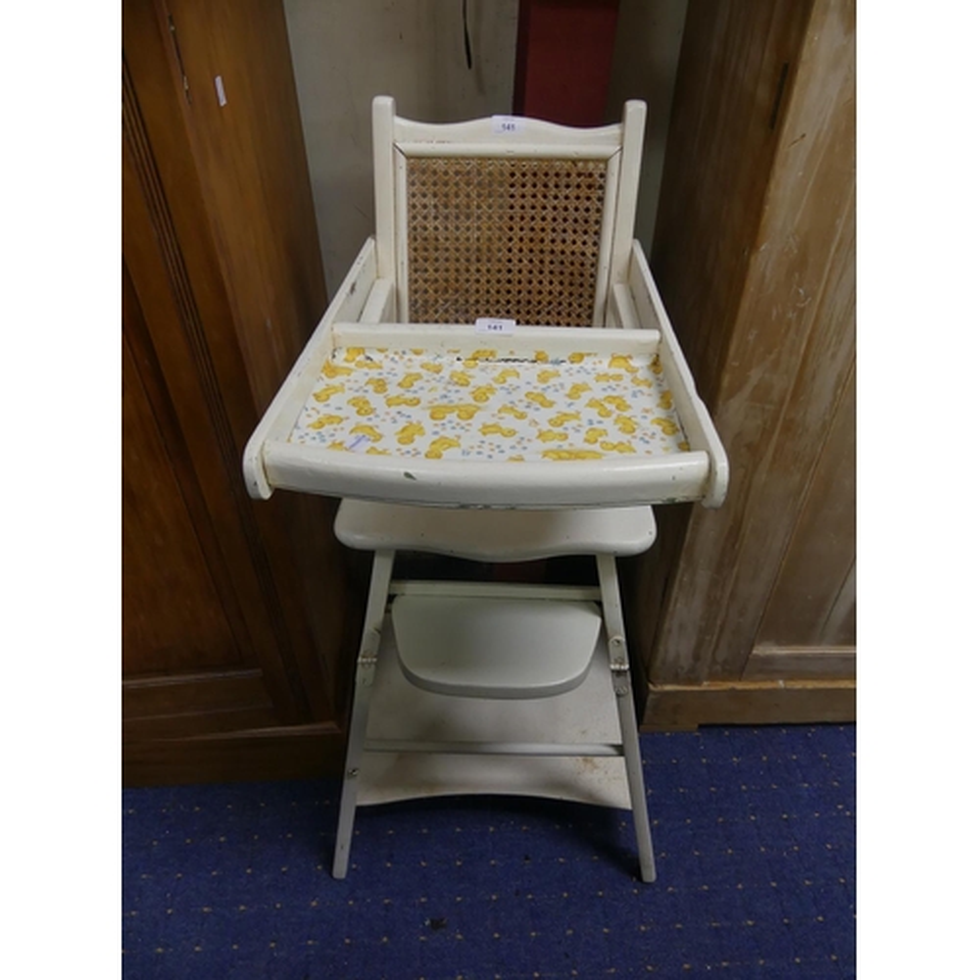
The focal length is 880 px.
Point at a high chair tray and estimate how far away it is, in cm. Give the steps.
Pixel: (489, 410)
Edge pixels: (269, 410), (708, 418)
Apparent size = √((708 - 269)² + (418 - 410)²) = 439 px
Real size ≈ 41.2 cm
Depth = focal length · real size / apparent size = 880 · 41.2 / 439 = 82.6 cm
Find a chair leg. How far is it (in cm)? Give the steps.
Pixel: (361, 708)
Edge pixels: (338, 877), (385, 551)
Apparent size = √((385 - 338)² + (877 - 551)²) = 329 px
Real size ≈ 38.9 cm
Depth = focal length · real size / apparent size = 880 · 38.9 / 329 = 104.0 cm
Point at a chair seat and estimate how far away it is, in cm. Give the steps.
Pixel: (494, 532)
Edge pixels: (334, 528), (655, 536)
Apparent size = √((655 - 334)² + (536 - 528)²) = 321 px
Real size ≈ 35.3 cm
Depth = focal length · real size / apparent size = 880 · 35.3 / 321 = 96.8 cm
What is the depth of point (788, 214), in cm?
92.3
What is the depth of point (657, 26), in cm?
116.8
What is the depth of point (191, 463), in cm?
101.5
